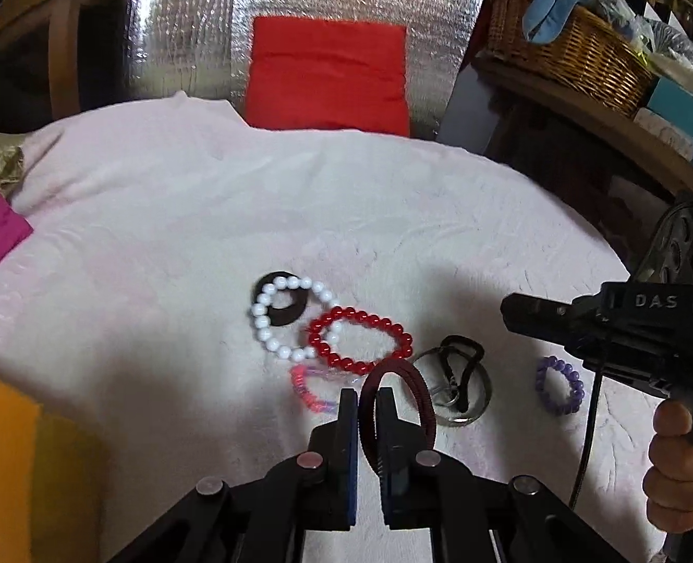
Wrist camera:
1. What is the Euclidean distance between the pale pink blanket at (163, 229) and the red cushion at (330, 72)?
approx. 58.8 cm
2. how far apart the surface at (588, 383) and the surface at (550, 142)
approx. 96.7 cm
3. From this vantage point, how far off is the red cushion at (330, 72)?
approx. 64.7 cm
4. From where the camera is, is the surface at (550, 142) the more distant one compared to the pale pink blanket at (163, 229)? (yes/no)
yes
5. If I drew a straight line from the surface at (511, 415) to the surface at (251, 480), how long would it be?
approx. 17.7 cm
6. how far between the surface at (329, 66) and the surface at (247, 219)
approx. 56.9 cm
